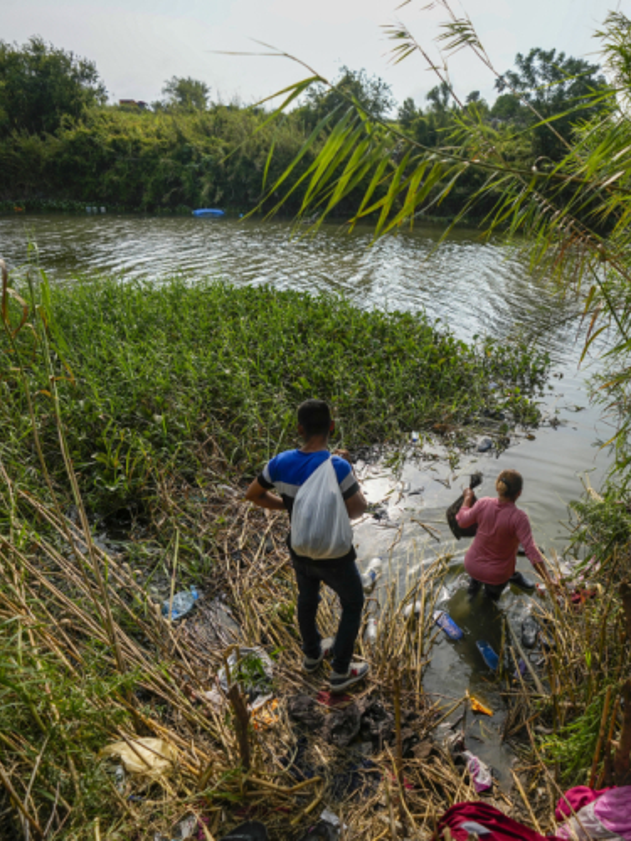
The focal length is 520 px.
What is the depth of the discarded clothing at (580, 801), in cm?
193.5
